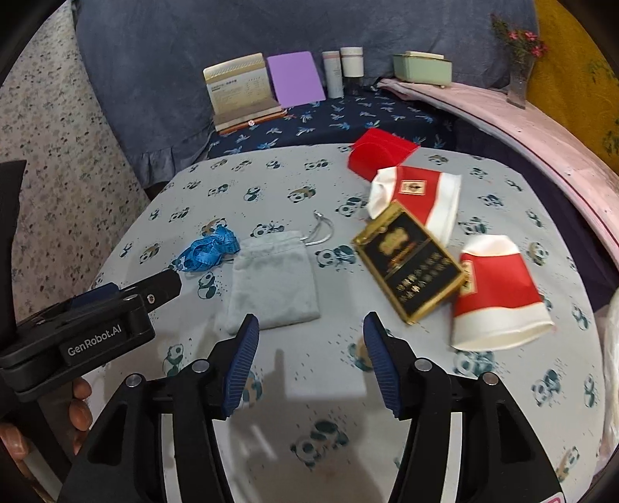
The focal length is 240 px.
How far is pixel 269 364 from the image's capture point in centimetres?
16.1

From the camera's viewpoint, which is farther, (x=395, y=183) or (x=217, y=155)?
(x=217, y=155)

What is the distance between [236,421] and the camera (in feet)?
0.441

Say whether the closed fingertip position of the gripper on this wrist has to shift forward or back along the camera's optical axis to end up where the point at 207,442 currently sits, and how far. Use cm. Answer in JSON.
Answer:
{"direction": "back", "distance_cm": 8.6}

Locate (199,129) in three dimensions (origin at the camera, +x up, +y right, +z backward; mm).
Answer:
(453, -387, -678)

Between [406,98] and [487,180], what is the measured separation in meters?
0.562

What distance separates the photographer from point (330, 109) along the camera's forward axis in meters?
0.621

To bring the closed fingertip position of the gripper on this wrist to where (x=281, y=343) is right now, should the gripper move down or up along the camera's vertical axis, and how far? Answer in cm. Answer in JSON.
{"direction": "down", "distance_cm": 2.5}

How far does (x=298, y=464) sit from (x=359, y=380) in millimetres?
72

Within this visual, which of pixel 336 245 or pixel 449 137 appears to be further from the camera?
pixel 449 137

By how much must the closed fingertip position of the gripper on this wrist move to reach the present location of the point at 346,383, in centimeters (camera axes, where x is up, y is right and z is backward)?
(-4.6, 2.2, -1.6)

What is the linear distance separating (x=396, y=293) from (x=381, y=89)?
901 mm

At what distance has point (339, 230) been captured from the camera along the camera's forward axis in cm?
23.9

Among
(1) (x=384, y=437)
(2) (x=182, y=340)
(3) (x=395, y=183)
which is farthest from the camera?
(3) (x=395, y=183)

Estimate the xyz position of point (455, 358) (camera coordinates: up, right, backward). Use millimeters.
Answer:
(-70, 103, -139)

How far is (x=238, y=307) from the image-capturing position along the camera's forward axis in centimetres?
19.0

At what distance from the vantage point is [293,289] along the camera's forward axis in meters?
0.194

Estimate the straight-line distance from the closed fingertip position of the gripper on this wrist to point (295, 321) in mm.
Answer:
51

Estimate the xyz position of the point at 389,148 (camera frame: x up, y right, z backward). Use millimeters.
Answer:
(134, 93, -255)

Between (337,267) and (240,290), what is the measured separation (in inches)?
3.41

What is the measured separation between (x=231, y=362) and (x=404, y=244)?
149 millimetres

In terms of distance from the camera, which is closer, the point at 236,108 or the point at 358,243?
the point at 358,243

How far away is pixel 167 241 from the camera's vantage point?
27.7cm

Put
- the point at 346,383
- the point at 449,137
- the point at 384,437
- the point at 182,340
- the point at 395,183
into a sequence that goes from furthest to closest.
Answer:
the point at 449,137 → the point at 395,183 → the point at 182,340 → the point at 346,383 → the point at 384,437

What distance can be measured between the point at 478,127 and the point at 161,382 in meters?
0.647

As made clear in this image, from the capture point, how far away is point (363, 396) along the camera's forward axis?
0.449 feet

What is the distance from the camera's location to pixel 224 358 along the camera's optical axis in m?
0.081
